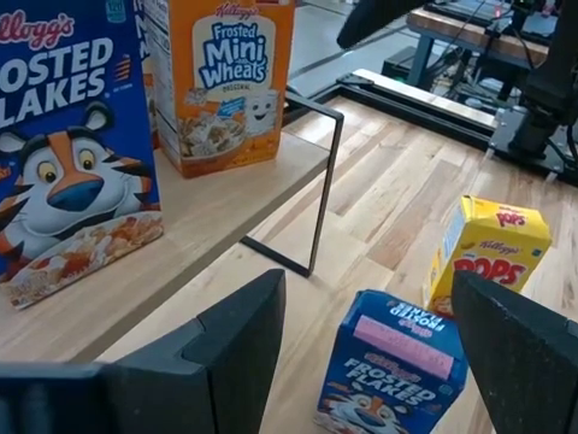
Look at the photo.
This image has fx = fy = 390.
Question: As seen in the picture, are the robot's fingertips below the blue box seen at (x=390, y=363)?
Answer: No

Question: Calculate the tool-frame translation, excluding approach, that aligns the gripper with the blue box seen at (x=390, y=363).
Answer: Right: 0.018 metres, down: 0.092 metres

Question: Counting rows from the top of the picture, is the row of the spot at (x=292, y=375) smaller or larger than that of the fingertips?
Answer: Larger

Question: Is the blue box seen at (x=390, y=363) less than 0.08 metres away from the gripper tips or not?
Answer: No

